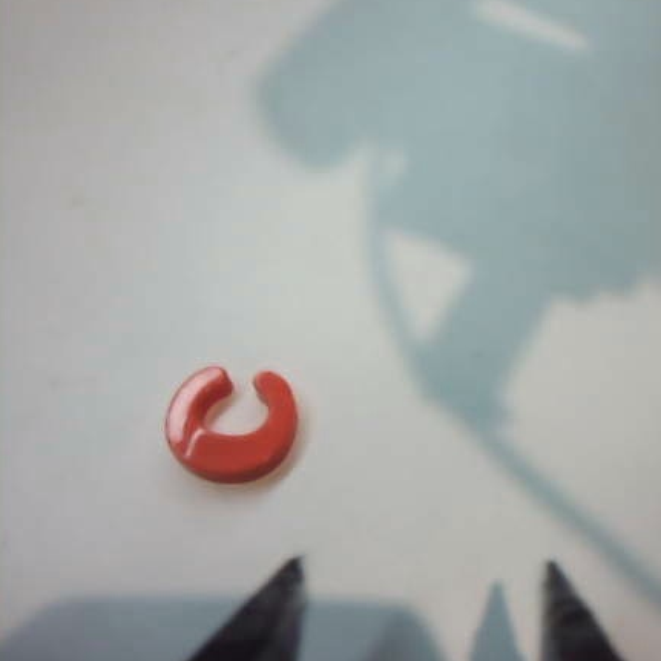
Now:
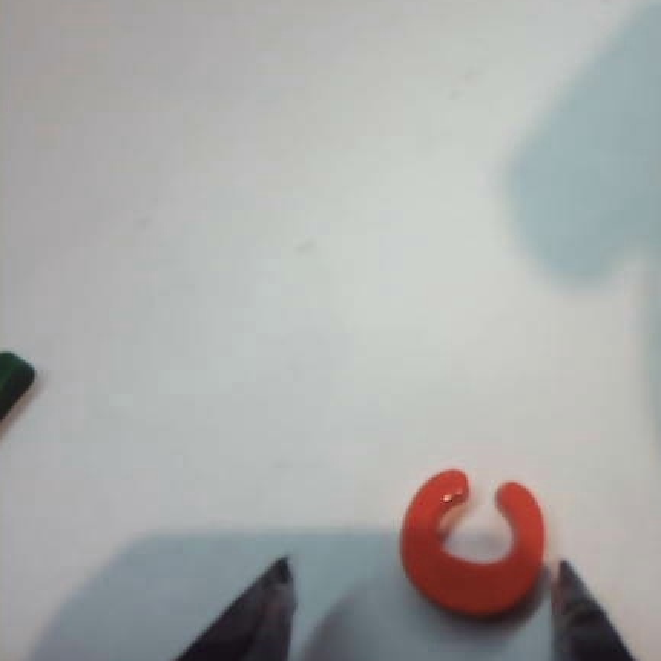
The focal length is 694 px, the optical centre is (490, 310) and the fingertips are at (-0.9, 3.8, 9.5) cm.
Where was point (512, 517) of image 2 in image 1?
[267, 398]
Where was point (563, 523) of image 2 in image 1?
[317, 411]
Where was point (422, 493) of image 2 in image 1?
[184, 386]
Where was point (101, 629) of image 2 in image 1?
out of view
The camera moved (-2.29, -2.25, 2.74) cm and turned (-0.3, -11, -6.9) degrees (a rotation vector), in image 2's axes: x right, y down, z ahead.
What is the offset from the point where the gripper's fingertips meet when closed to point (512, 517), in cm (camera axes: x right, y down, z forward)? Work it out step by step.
Match in image 1: (267, 398)
Lens distortion: small
Corrected for the turn = (267, 398) rotated by (0.3, 11, 6.9) degrees = (399, 372)
Parallax in y = 372 − 517 = -145 px
Pixels from centre = 372 − 310 = 62 px
Depth = (focal length × move down − pixels from centre × move ahead) ÷ parallax = (694 × (-2.25) − 62 × 2.74) ÷ (-145) = (-1561.5 − 169.88) ÷ (-145) = -1731.38 ÷ (-145) = 11.9 cm
Right of the camera = (x − centre x) × depth ÷ focal length = (512 − 490) × 11.9 ÷ 694 = 0.4 cm
Down from the camera = (y − centre y) × depth ÷ focal length = (517 − 310) × 11.9 ÷ 694 = 3.5 cm
From the fingertips = (right, down, depth) − fingertips = (0.4, 3.5, 11.9) − (-0.9, 3.8, 9.5) = (1.3, -0.3, 2.4) cm
Between the fingers? no
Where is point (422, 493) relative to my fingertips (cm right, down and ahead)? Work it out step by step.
Match in image 1: (184, 386)
Lens distortion: small
Corrected for the turn = (184, 386) rotated by (0.3, 11, 6.9) degrees = (326, 350)
Parallax in y = 350 − 493 = -143 px
Pixels from centre = 350 − 310 = 40 px
Depth = (focal length × move down − pixels from centre × move ahead) ÷ parallax = (694 × (-2.25) − 40 × 2.74) ÷ (-143) = (-1561.5 − 109.6) ÷ (-143) = -1671.1 ÷ (-143) = 11.7 cm
Right of the camera = (x − centre x) × depth ÷ focal length = (422 − 490) × 11.7 ÷ 694 = -1.1 cm
Down from the camera = (y − centre y) × depth ÷ focal length = (493 − 310) × 11.7 ÷ 694 = 3.1 cm
From the fingertips = (right, down, depth) − fingertips = (-1.1, 3.1, 11.7) − (-0.9, 3.8, 9.5) = (-0.2, -0.7, 2.2) cm
Between the fingers? no
